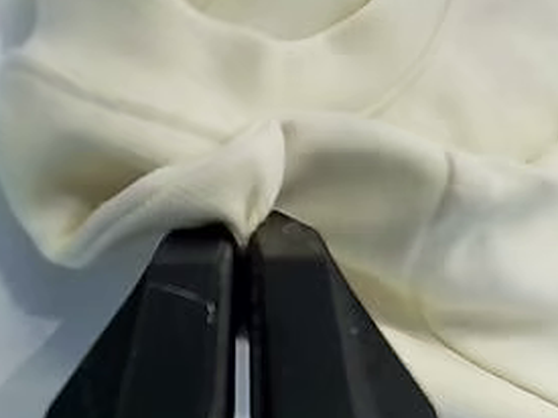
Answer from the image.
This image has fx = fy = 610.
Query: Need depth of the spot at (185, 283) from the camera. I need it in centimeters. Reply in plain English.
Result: It's roughly 7.7 cm from the lens.
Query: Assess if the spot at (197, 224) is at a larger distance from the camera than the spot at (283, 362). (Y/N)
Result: Y
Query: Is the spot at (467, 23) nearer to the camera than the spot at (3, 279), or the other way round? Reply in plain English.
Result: Pretty sure it's the spot at (3, 279).
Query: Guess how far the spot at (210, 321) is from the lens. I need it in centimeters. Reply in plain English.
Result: Estimated at 7.1 cm.
